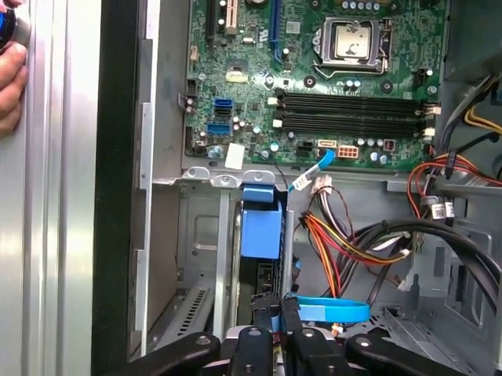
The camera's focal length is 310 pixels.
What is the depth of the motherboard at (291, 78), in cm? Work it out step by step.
True span ≈ 24.9 cm
Edges: (188, 74), (439, 86)
Apparent span = √((439 − 188)² + (86 − 74)²) = 251 px
Distance = focal length × true span / apparent span = 310 × 24.9 / 251 = 30.8 cm
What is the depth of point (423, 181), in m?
0.30
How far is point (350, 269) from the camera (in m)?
0.27
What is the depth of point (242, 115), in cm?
31.0
